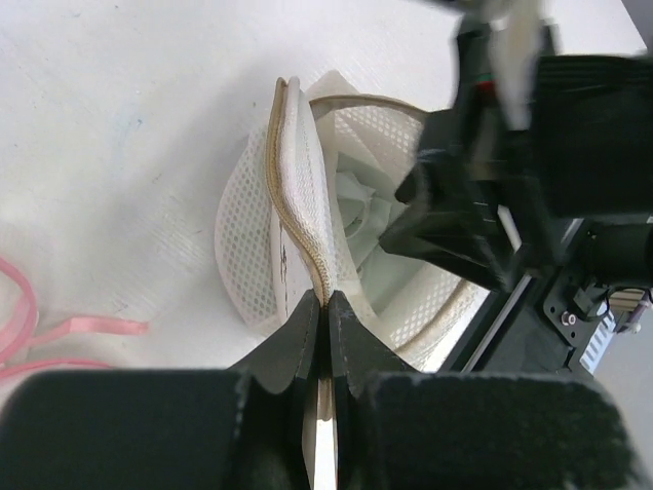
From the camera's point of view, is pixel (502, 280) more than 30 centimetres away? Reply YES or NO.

NO

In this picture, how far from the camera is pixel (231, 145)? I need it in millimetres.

280 millimetres

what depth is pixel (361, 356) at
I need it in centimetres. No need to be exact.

8 centimetres

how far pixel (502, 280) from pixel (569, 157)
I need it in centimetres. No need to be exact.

6 centimetres

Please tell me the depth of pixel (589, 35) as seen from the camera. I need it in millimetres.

434 millimetres

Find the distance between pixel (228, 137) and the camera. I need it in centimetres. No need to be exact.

28 centimetres

